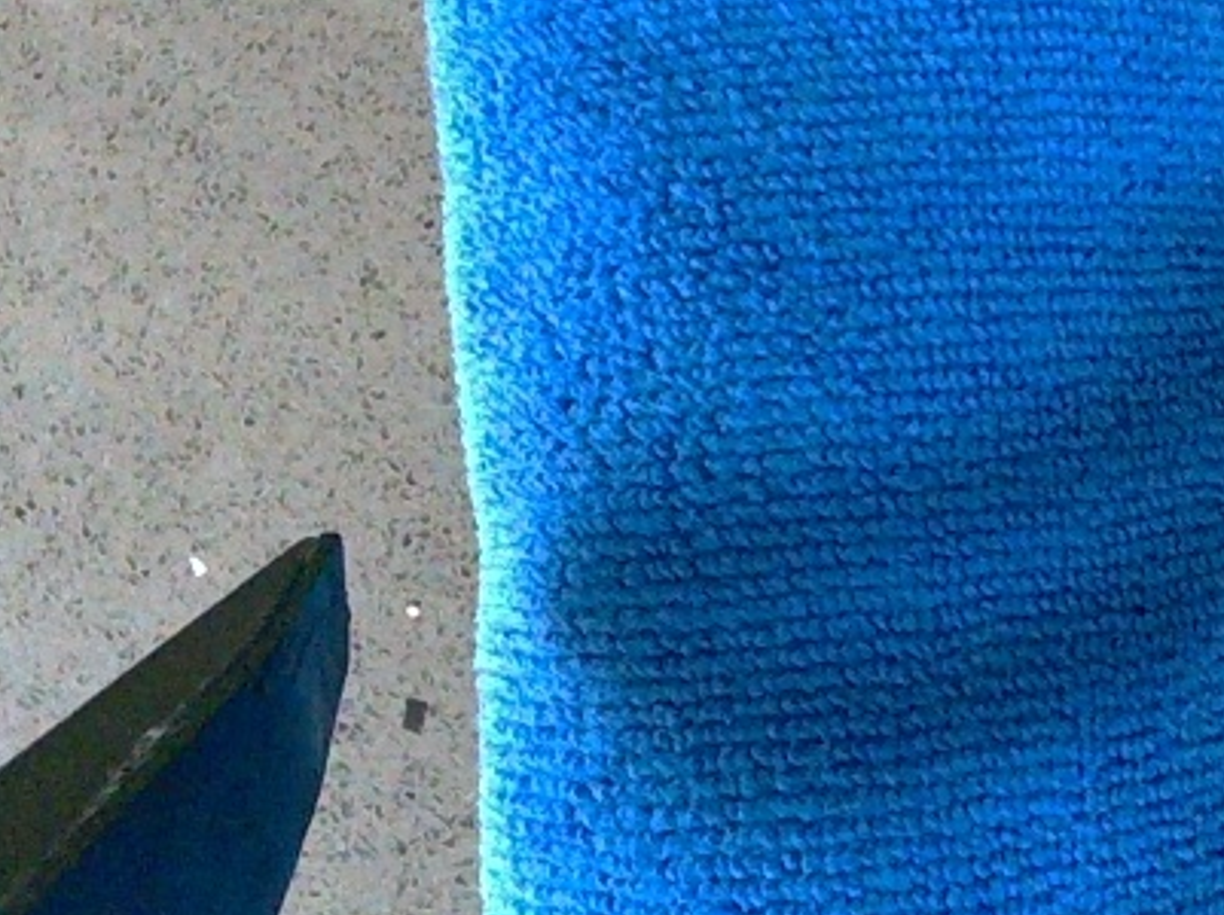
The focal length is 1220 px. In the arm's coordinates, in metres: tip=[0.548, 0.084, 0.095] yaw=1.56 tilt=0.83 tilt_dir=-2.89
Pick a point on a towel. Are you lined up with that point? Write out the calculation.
Towel: at (929, 282)
Where the gripper would land if it went straight down: (824, 588)
Gap right in the picture ≈ 0.010 m
Gap up in the picture ≈ 0.026 m
Picture right, in the arm's axes = (cos(yaw), sin(yaw)) = (cos(1.56), sin(1.56)) = (0.011, 1.000)
Picture up, in the arm's axes = (-sin(yaw), cos(yaw)) = (-1.000, 0.011)
Move = gap right * picture right + gap up * picture up = 0.010 * (0.011, 1.000) + 0.026 * (-1.000, 0.011) = (-0.026, 0.010) m
Target = tip + move = (0.548, 0.084) + (-0.026, 0.010) = (0.522, 0.094) m
Distance to move = sqrt((-0.026)^2 + 0.010^2) = 0.028 m
Lined up (within 0.02 m)? 0.028 >= 0.02, so no
